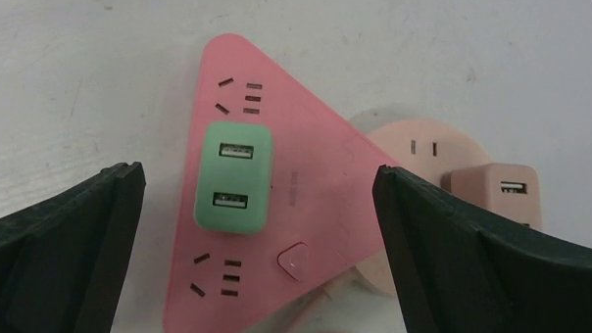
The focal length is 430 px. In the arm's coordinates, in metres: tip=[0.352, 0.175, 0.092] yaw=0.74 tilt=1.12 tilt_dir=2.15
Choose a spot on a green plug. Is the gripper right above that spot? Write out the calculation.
Green plug: at (238, 145)
Where the gripper would land: (253, 173)
Offset right in the image ≈ -0.005 m
Offset up in the image ≈ 0.010 m
Image right, in the arm's axes = (cos(yaw), sin(yaw)) = (cos(0.74), sin(0.74)) = (0.738, 0.674)
Image up, in the arm's axes = (-sin(yaw), cos(yaw)) = (-0.674, 0.738)
Move = offset right · image right + offset up · image up = -0.005 · (0.738, 0.674) + 0.010 · (-0.674, 0.738) = (-0.010, 0.004) m
Target = tip + move = (0.352, 0.175) + (-0.010, 0.004) = (0.342, 0.179) m
Distance to move = √((-0.010)² + 0.004²) = 0.011 m
Lined up (within 0.02 m)? 0.011 < 0.02, so yes
